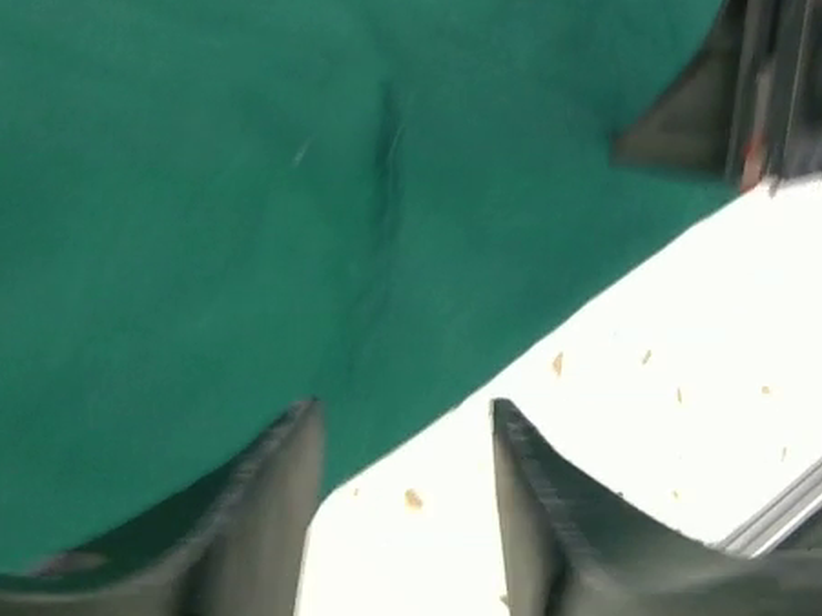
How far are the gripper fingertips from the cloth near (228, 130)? 175 millimeters
